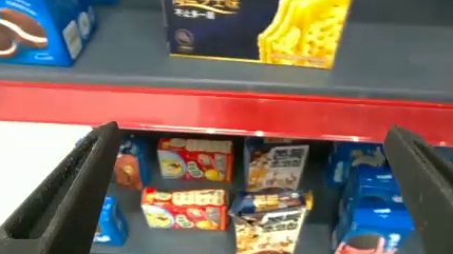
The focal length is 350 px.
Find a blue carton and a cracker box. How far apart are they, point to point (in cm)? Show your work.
Blue carton: pixel (111, 235), depth ≈ 58.6 cm
Cracker box: pixel (257, 12), depth ≈ 22.4 cm
Gap across the image ≈ 31.6 cm
Depth gap = 58.6 - 22.4 = 36.2 cm
Straight-line distance = sqrt(gap across the image^2 + depth gap^2) = sqrt(31.6^2 + 36.2^2) = 48.1 cm
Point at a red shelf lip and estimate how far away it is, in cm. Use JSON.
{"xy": [350, 112], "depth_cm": 24.9}
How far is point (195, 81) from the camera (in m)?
0.236
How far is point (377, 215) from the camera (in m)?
0.548
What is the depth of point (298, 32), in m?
0.235
